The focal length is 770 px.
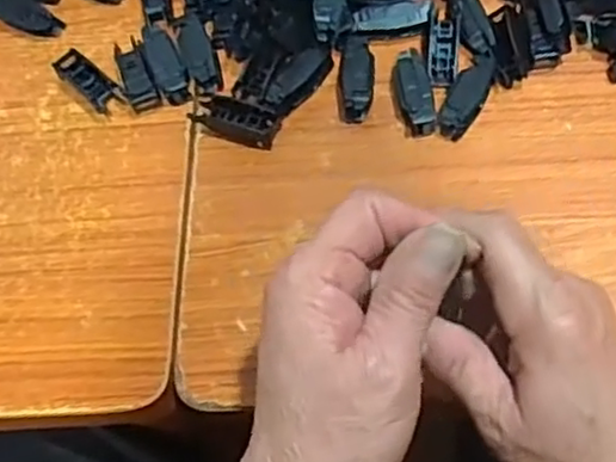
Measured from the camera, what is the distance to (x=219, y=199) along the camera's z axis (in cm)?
41.6

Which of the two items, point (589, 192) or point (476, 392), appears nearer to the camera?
point (476, 392)

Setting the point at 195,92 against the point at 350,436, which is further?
the point at 195,92

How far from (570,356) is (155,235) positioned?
0.232 meters

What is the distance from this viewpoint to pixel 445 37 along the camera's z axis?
426mm

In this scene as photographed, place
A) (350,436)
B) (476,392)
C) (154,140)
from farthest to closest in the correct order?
(154,140) → (476,392) → (350,436)

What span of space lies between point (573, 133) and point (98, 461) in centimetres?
36.8

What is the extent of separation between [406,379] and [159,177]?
21.6cm

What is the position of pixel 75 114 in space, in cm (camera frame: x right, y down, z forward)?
(-13.1, -6.7, 45.1)

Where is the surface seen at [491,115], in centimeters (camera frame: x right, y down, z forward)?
(10.2, -6.4, 41.8)

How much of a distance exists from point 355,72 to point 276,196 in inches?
3.24

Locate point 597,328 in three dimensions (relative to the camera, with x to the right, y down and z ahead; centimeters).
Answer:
(10.4, 3.5, 26.9)

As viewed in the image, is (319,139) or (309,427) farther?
(319,139)

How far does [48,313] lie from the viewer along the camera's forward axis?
40.4cm

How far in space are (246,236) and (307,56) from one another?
0.109 meters

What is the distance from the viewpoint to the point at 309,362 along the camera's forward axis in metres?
0.262

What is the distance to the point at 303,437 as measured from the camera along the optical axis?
0.854ft

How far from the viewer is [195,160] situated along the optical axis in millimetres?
427

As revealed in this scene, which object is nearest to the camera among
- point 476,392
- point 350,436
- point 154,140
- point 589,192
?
point 350,436

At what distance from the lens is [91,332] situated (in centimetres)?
39.6

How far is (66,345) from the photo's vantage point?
0.394m

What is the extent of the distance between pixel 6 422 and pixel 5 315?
55mm

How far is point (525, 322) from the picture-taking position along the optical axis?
27.1 centimetres
